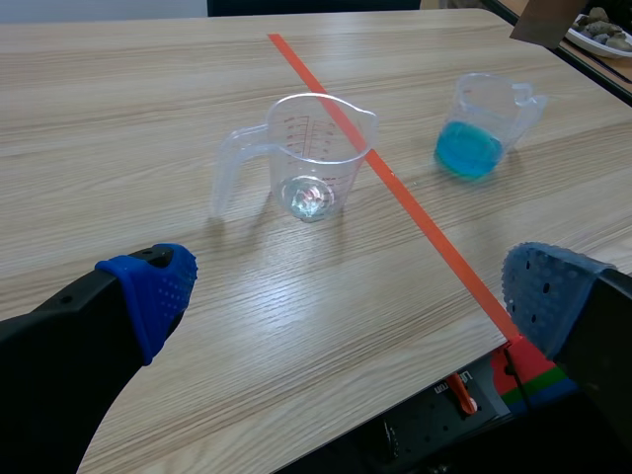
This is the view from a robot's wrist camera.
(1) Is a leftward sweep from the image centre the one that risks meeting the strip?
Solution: No
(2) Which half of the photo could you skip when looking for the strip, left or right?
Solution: Left
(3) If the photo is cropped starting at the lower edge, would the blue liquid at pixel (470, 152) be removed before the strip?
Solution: No
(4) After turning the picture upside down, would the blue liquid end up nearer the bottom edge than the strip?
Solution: Yes
